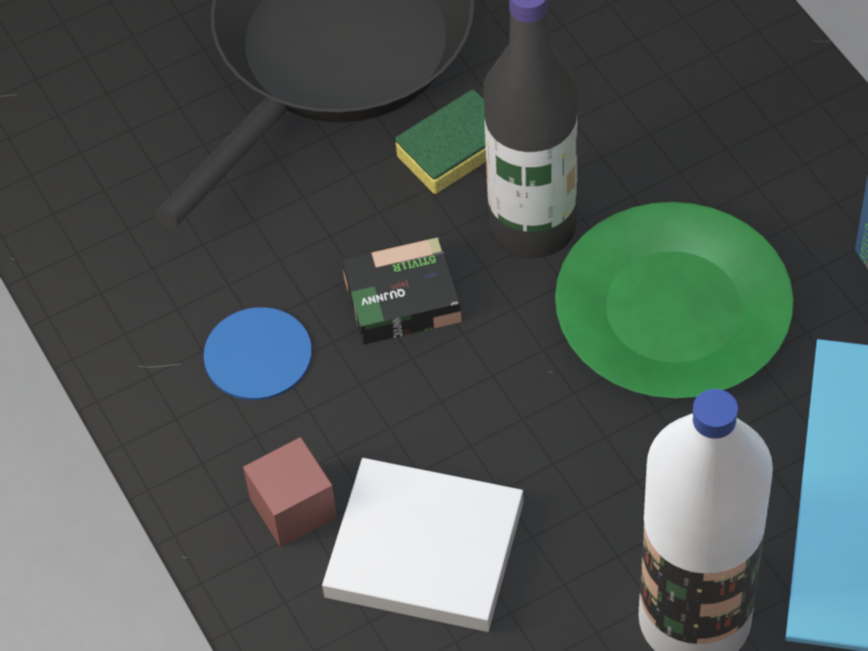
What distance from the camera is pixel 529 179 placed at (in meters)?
2.007

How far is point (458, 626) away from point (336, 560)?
0.359 feet

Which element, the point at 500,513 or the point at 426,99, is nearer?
the point at 500,513

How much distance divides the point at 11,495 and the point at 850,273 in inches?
47.49

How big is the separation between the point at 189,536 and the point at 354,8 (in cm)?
56.7

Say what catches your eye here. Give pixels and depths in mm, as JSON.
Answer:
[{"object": "coaster", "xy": [257, 354], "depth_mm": 2055}, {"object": "box", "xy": [424, 545], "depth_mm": 1926}]

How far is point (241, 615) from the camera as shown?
6.312 feet

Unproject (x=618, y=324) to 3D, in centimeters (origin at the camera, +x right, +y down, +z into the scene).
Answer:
(15.6, -0.1, 205.5)

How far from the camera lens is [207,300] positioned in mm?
2093

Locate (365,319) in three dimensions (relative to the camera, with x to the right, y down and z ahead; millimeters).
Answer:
(-57, -5, 2038)

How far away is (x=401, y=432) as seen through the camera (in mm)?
2011

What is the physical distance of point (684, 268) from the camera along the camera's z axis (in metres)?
2.084

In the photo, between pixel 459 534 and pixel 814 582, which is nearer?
pixel 814 582

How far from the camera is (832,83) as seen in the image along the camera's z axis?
7.197 feet

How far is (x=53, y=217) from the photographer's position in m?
2.150

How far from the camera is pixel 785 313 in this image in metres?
2.039

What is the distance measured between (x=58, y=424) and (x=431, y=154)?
96.2 centimetres

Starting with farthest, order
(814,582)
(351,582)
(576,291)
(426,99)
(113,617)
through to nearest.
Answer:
1. (113,617)
2. (426,99)
3. (576,291)
4. (351,582)
5. (814,582)
